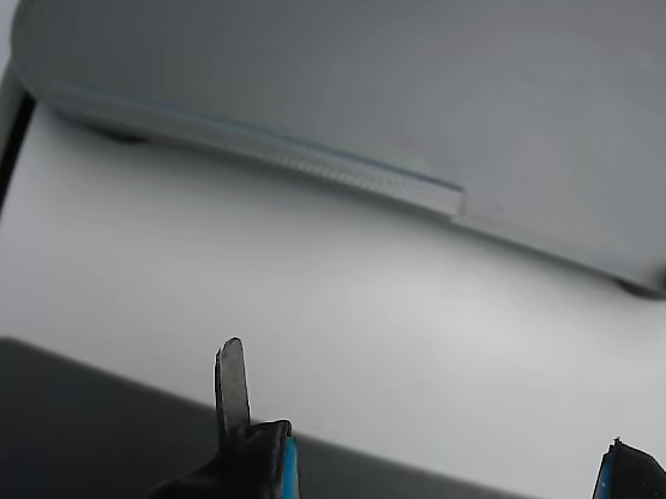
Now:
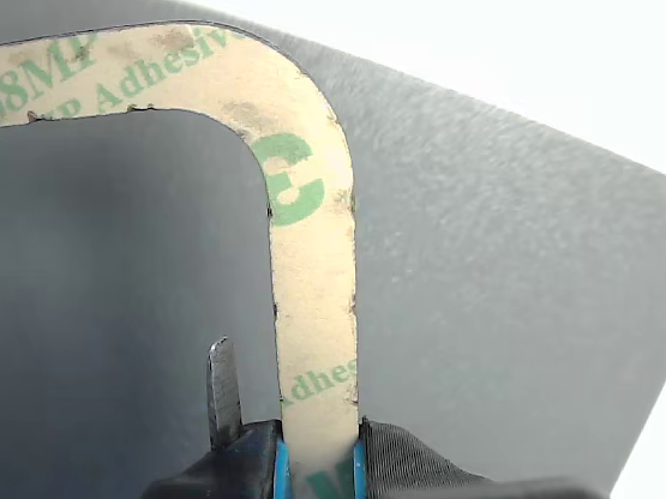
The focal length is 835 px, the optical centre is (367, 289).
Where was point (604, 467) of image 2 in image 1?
out of view
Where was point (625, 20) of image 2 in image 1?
[552, 423]
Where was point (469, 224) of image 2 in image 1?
out of view
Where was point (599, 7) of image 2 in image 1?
[531, 416]
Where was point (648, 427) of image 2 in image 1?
out of view
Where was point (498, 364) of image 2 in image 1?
out of view
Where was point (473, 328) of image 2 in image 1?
out of view
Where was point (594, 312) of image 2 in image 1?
out of view
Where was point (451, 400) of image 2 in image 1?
out of view
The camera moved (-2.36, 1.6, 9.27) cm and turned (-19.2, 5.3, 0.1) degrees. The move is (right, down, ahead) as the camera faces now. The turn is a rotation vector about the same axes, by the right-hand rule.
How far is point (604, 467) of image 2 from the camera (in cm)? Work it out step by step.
Match in image 1: out of view, so can't triangulate
Depth ≈ 21.4 cm
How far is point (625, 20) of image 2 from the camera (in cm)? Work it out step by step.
Match in image 1: (552, 423)
Lens distortion: too large to triangulate
Depth ≈ 17.0 cm
